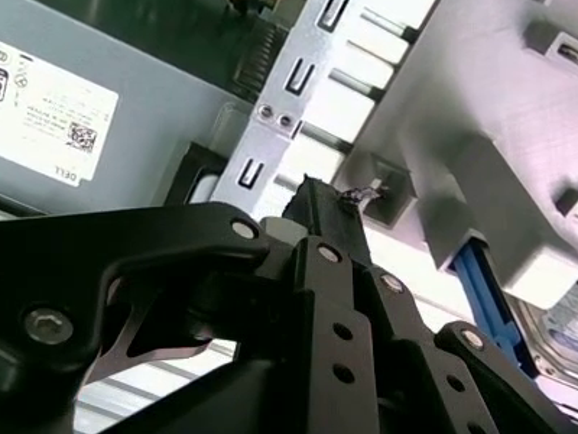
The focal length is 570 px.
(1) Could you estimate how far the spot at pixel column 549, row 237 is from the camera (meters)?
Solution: Approx. 0.253 m
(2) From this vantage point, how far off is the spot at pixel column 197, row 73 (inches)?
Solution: Approx. 8.0 in
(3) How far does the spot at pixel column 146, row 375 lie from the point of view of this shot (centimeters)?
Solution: Approx. 47.0 cm
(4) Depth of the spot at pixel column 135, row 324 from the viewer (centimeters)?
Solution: Approx. 10.1 cm
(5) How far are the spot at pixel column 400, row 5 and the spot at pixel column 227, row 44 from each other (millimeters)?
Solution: Approx. 131 mm
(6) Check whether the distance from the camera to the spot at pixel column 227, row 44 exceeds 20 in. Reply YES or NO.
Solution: NO
